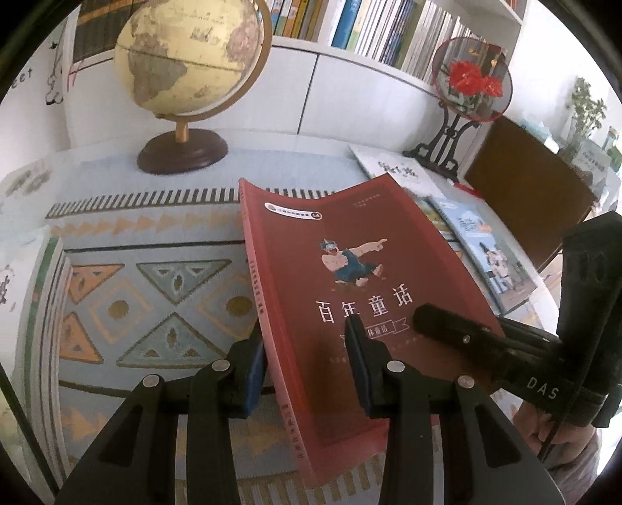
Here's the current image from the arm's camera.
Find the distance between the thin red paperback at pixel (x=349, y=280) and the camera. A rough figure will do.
Close to 18 centimetres.
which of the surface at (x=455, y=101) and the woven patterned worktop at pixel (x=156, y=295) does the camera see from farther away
It's the surface at (x=455, y=101).
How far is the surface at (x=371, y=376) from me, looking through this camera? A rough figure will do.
Its depth is about 8 centimetres.
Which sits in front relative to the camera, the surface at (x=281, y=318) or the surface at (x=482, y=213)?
The surface at (x=281, y=318) is the nearer one.
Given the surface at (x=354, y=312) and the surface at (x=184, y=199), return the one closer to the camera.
The surface at (x=354, y=312).
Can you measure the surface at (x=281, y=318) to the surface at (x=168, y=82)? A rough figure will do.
About 25 centimetres apart.
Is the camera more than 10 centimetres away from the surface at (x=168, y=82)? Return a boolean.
true
